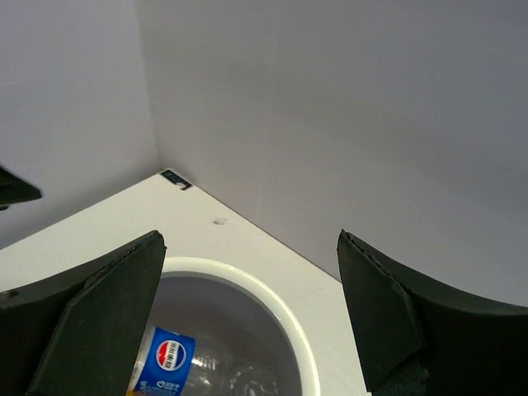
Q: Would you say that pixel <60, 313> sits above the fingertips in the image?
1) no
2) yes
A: 1
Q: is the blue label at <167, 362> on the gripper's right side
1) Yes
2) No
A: 2
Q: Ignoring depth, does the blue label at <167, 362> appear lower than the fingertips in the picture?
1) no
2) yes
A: 2
